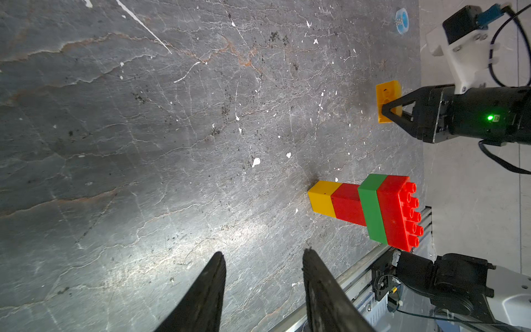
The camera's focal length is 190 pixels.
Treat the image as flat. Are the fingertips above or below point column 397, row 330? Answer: above
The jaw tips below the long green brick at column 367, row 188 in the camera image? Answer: yes
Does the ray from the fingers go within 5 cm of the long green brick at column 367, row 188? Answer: no
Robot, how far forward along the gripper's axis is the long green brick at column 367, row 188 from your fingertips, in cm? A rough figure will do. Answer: 10 cm
